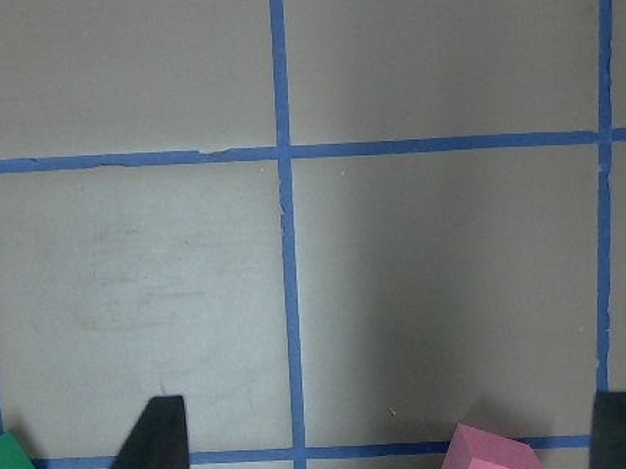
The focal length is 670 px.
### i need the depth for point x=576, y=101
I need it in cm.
48.9 centimetres

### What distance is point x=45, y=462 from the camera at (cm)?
54.0 centimetres

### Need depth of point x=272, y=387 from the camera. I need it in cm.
52.4 centimetres

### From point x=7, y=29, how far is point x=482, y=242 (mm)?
384 millimetres

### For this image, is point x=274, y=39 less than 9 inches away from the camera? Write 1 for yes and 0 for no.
0

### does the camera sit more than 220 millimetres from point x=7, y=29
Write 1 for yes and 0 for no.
1

